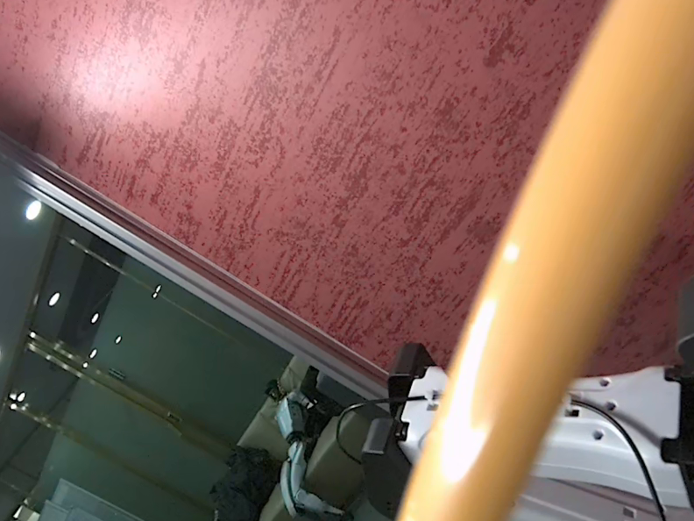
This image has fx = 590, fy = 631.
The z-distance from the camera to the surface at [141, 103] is 27.2 inches.
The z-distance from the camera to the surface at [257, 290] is 30.7 inches.
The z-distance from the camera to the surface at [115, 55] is 26.5 inches.
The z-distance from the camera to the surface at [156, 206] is 29.5 inches.
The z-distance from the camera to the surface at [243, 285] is 30.5 inches.
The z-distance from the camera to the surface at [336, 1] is 23.9 inches.
